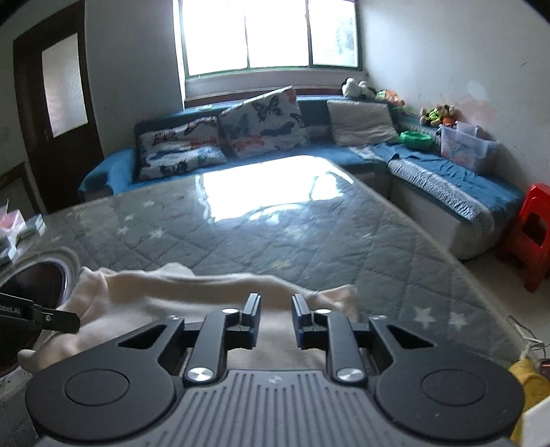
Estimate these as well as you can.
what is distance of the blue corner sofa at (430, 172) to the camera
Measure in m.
The blue corner sofa at (430, 172) sits about 1.294 meters away.
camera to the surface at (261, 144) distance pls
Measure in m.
I'd say 1.758 meters.
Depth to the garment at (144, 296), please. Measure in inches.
Maybe 8.3 inches.
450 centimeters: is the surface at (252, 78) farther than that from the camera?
no
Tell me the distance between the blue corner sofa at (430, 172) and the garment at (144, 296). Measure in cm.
roughly 157.5 centimeters
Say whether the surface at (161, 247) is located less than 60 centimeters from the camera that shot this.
yes
